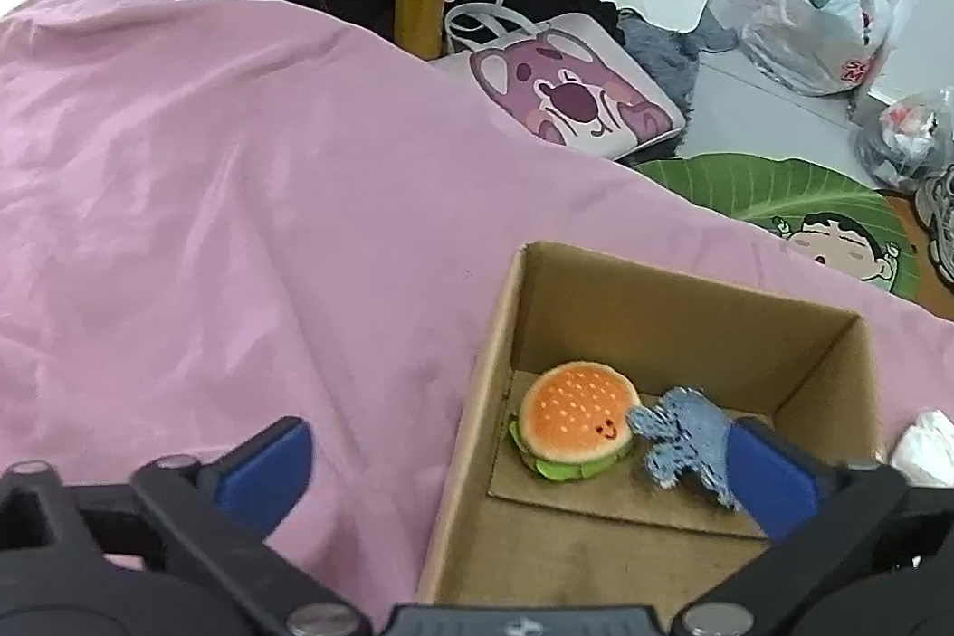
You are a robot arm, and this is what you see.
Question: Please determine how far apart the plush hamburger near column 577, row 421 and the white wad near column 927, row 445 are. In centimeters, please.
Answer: About 19.8 centimeters

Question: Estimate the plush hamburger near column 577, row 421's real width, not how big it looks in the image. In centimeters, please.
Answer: About 6.0 centimeters

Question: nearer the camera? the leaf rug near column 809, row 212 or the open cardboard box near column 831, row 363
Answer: The open cardboard box

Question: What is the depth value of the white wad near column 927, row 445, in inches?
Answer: About 12.0 inches

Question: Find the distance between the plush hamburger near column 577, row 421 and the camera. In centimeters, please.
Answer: About 28.2 centimeters

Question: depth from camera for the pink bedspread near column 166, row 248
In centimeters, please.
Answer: About 34.4 centimeters

